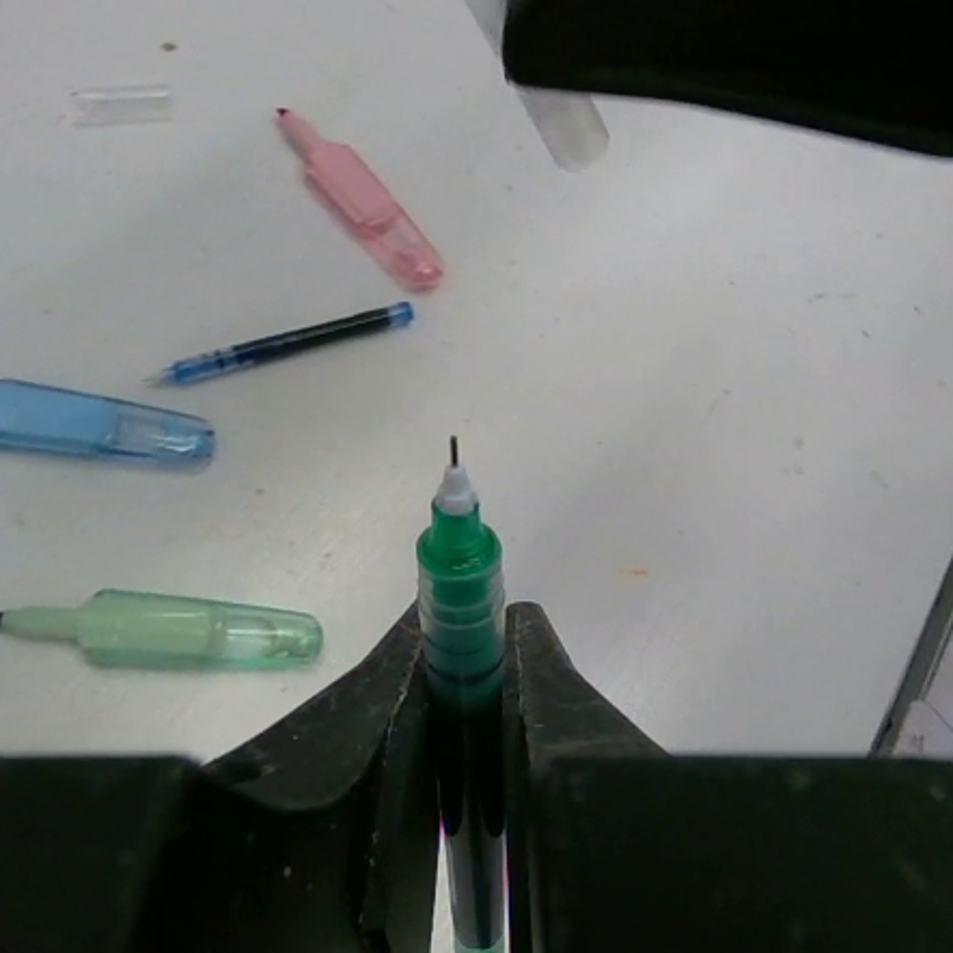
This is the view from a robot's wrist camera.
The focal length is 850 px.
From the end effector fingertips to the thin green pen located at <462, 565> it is 60mm.
